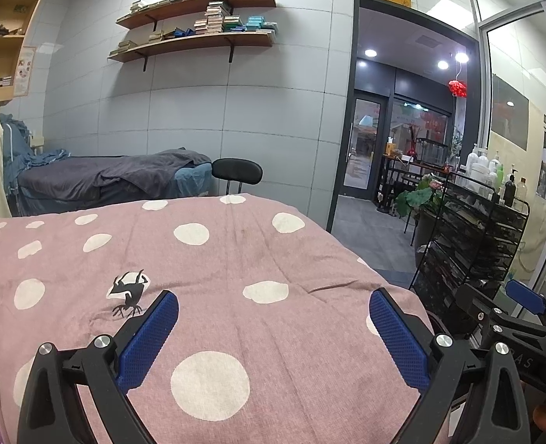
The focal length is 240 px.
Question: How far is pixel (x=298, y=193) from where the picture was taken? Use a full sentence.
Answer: Looking through the camera, pixel (x=298, y=193) is about 148.3cm away.

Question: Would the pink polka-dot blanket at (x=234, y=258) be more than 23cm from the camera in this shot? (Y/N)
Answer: Y

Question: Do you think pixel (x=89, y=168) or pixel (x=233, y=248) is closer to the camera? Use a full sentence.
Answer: Depth-wise, of pixel (x=89, y=168) and pixel (x=233, y=248), the nearer is pixel (x=233, y=248).

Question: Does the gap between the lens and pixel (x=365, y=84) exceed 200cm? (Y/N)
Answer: Y

